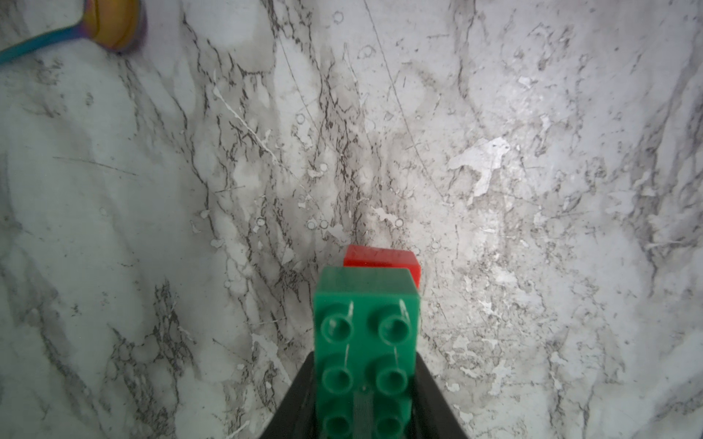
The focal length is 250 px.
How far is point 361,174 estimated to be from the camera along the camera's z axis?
14.4 cm

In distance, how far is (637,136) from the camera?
137 mm

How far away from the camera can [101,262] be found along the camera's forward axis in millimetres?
157

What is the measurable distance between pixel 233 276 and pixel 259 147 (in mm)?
78

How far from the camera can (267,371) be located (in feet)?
0.559

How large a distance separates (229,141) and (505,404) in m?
0.242

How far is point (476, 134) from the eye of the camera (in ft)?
0.456

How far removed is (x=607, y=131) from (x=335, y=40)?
15.8 cm

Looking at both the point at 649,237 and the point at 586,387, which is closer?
the point at 649,237

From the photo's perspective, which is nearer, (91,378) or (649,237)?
(649,237)

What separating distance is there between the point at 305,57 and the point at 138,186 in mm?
122

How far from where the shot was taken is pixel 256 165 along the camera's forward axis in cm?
14.4

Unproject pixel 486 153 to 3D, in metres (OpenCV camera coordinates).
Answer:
(0.073, -0.037, 0.141)

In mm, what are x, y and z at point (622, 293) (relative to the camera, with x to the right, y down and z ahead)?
(166, 41, 155)

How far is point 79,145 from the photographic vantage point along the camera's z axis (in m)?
0.143

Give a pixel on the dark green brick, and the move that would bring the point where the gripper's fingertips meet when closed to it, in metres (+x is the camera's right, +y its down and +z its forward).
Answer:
(365, 342), offset (0.002, -0.020, -0.029)

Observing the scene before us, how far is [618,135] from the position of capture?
13.7cm

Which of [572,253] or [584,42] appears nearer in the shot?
[584,42]
